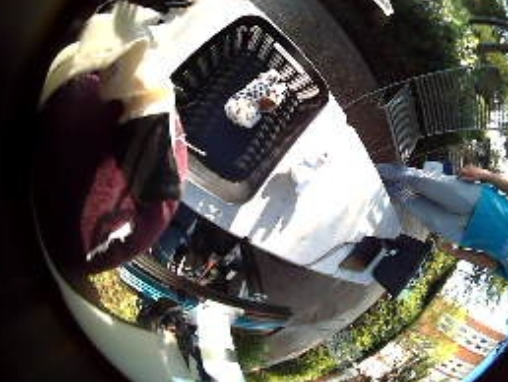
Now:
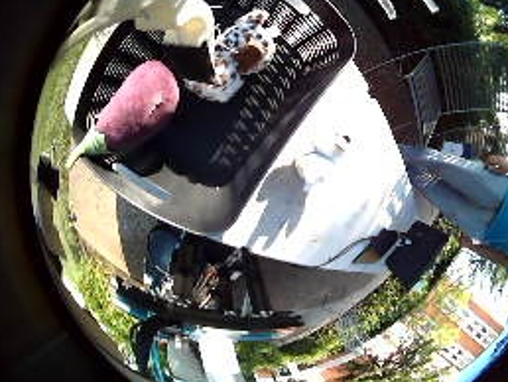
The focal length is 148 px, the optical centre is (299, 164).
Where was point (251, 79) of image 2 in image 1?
[264, 113]
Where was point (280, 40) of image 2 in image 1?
[286, 89]
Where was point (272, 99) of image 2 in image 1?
[277, 126]
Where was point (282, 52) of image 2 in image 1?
[286, 96]
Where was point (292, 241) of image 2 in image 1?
[285, 236]
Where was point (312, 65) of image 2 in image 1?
[305, 105]
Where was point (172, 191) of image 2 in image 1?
[209, 179]
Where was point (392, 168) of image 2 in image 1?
[369, 180]
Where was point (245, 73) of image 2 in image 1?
[262, 111]
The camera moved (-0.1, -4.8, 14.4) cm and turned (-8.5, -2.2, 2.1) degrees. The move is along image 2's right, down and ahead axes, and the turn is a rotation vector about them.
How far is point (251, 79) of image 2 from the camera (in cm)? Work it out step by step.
Same point in image 1: (264, 113)
Lens distortion: too large to triangulate
Depth ≈ 24.8 cm
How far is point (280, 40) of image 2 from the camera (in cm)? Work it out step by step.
Same point in image 1: (286, 89)
Lens distortion: too large to triangulate
Depth ≈ 23.8 cm
